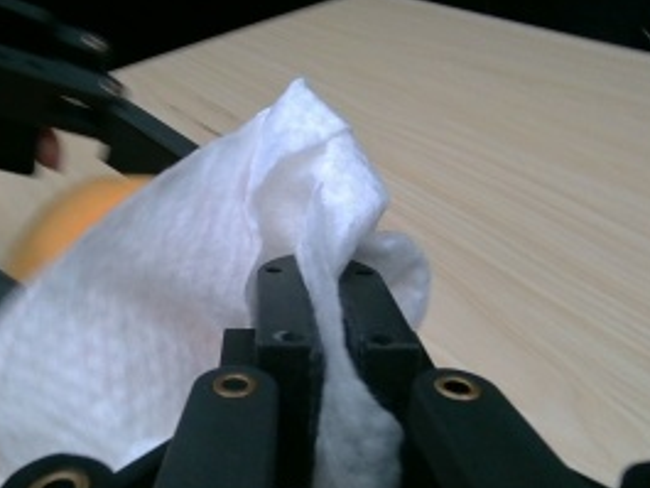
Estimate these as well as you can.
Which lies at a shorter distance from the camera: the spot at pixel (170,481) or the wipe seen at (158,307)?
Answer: The spot at pixel (170,481)
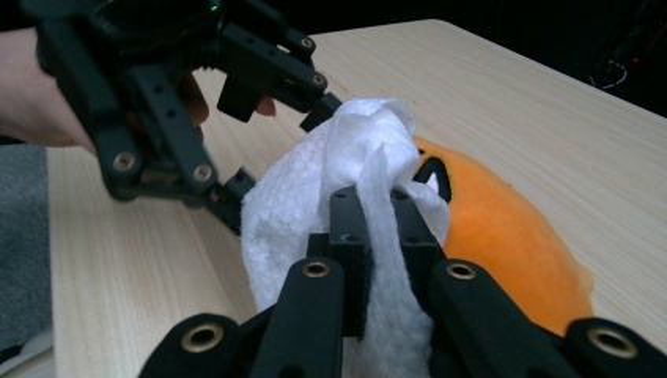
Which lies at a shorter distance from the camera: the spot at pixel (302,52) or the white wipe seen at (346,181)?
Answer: The white wipe seen at (346,181)
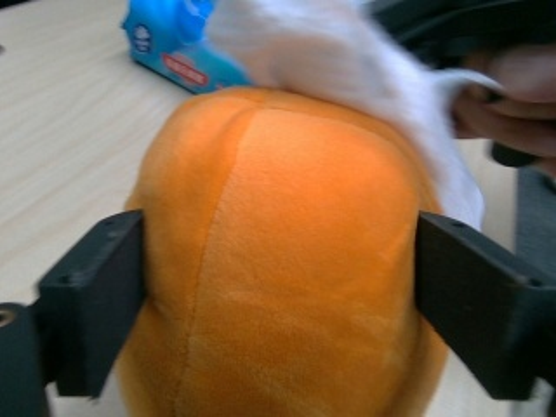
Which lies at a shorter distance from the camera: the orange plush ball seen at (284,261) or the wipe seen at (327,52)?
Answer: The orange plush ball
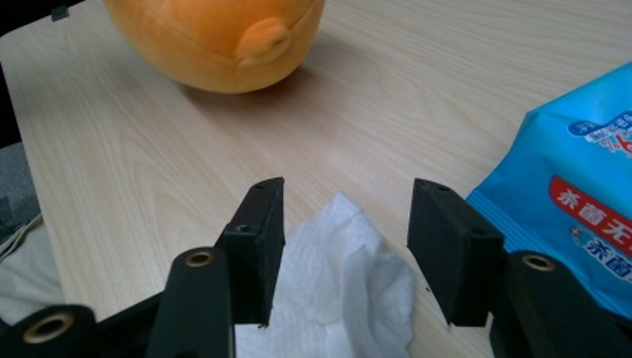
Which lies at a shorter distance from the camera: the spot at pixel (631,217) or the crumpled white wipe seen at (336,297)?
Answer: The spot at pixel (631,217)
